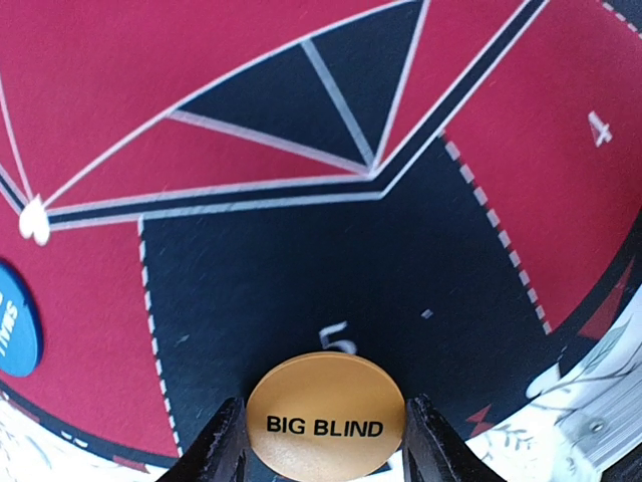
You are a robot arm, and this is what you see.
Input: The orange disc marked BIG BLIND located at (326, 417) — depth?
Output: 3.5 in
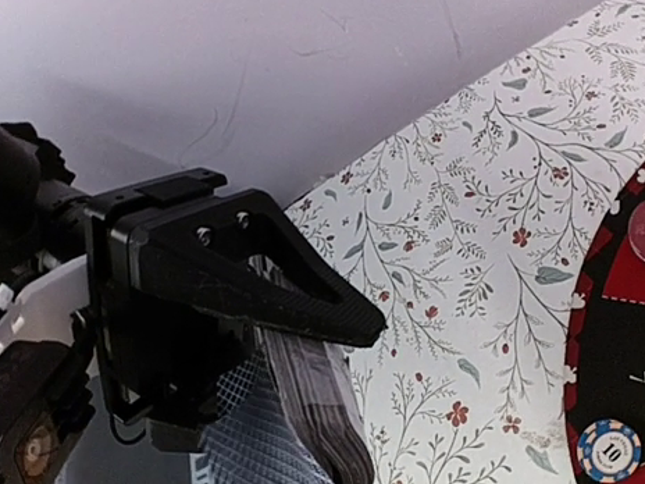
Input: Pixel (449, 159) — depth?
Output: 19.5 in
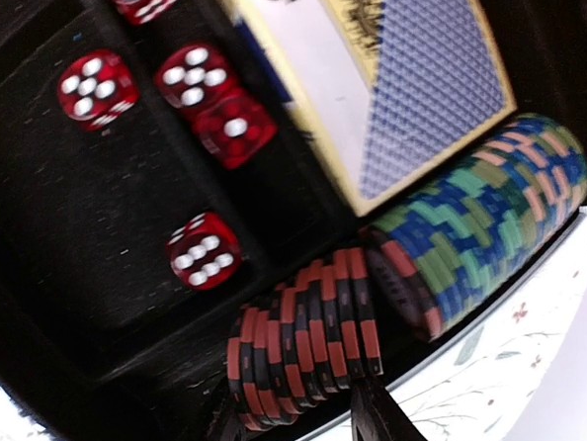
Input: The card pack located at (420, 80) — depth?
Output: 3.1 in
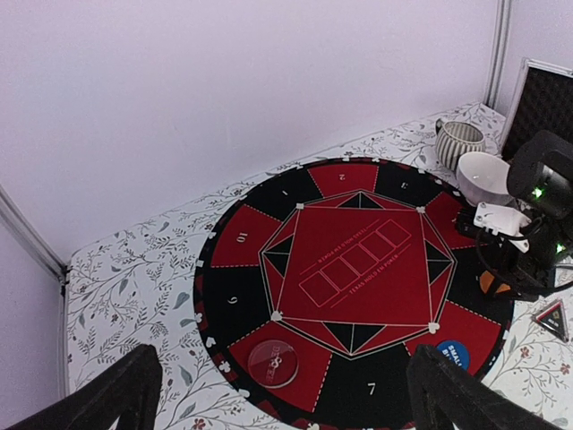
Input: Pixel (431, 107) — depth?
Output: 26.8 in
